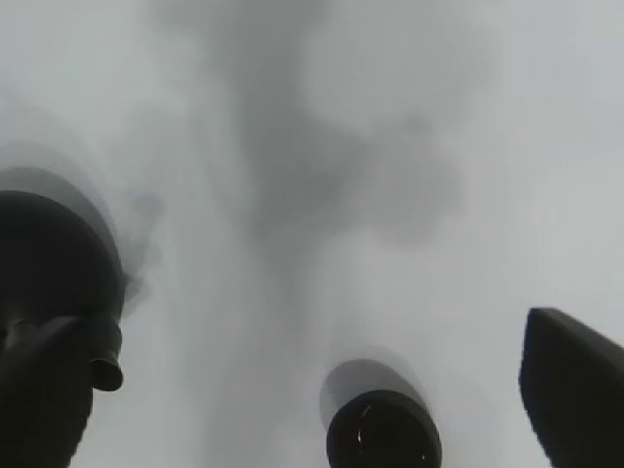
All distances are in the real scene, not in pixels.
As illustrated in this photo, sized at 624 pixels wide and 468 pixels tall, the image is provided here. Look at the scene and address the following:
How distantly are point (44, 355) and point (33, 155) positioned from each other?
0.32 metres

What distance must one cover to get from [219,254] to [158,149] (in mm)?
74

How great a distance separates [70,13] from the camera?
363 millimetres

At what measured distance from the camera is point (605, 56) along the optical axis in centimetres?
28.4

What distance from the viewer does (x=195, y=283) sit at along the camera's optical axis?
347mm

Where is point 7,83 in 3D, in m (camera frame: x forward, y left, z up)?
(0.376, 0.202, 0.100)

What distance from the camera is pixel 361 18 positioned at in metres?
0.32

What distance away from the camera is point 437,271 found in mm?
317

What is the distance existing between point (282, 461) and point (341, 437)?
5.9 cm

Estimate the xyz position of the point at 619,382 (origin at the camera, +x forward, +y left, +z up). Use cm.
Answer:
(9.1, -4.6, -2.2)

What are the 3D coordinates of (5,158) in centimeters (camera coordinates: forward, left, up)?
(38.2, 20.5, 5.0)

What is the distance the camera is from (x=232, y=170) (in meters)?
0.34

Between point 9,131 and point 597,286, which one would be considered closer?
point 597,286

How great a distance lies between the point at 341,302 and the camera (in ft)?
1.10

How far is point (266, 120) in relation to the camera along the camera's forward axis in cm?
33.1

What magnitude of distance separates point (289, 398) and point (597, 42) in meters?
0.25

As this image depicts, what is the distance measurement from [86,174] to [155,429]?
0.16 meters

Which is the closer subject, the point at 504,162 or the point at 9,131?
the point at 504,162

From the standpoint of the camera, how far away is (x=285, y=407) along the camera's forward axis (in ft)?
1.11

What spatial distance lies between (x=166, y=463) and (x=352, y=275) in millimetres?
162
